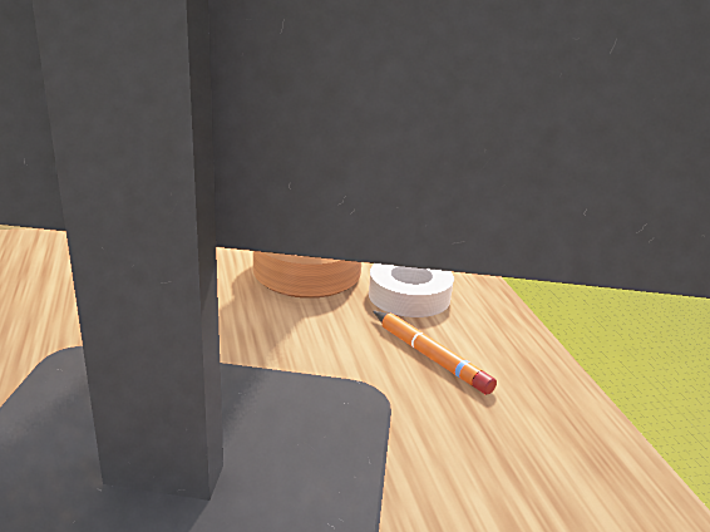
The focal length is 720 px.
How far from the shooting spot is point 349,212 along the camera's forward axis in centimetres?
29.3

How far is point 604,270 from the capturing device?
0.292 m

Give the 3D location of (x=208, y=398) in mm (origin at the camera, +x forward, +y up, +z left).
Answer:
(317, -60, 66)

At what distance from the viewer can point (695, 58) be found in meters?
0.254

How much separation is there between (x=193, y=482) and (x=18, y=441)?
107 millimetres

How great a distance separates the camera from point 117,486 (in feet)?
1.122

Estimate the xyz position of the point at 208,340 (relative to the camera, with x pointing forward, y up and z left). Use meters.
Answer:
(0.307, -0.033, 0.064)

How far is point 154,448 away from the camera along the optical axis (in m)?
0.328

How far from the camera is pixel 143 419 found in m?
0.320

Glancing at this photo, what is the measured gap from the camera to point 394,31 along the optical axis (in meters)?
0.260

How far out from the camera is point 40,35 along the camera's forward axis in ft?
0.807

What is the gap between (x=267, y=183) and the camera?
0.953 ft

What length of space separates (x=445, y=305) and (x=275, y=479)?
0.226m

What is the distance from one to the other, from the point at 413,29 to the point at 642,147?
0.306 ft

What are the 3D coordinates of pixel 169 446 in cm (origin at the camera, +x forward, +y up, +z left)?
(32.6, -8.4, 8.7)
